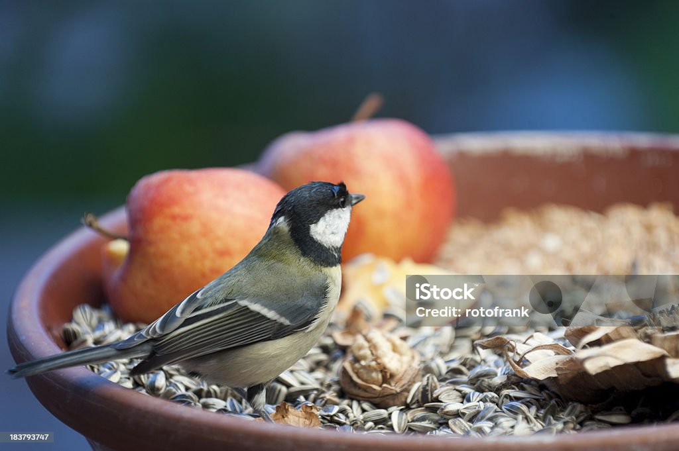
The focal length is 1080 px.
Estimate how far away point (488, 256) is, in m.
0.503
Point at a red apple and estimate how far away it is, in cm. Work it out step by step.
Position in the image: (374, 175)
Edge pixels: (284, 135), (449, 222)
Size in pixels = √((449 - 284)² + (222 - 135)²) = 187 px
Physical size ≈ 8.1 cm
Depth = focal length × physical size / size in pixels = 1080 × 8.1 / 187 = 46.8 cm
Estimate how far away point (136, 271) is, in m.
0.378
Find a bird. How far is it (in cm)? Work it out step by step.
Position in the image: (246, 304)
Edge pixels: (12, 377), (363, 198)
Size in pixels = √((363 - 12)² + (377 - 198)²) = 394 px
Physical size ≈ 12.1 cm
Depth = focal length × physical size / size in pixels = 1080 × 12.1 / 394 = 33.2 cm
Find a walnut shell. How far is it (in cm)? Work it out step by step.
Position in the image: (379, 369)
Edge pixels: (339, 370), (420, 368)
Size in pixels = √((420 - 339)² + (370 - 368)²) = 81 px
Physical size ≈ 2.7 cm
Depth = focal length × physical size / size in pixels = 1080 × 2.7 / 81 = 36.0 cm
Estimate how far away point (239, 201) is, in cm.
37.4
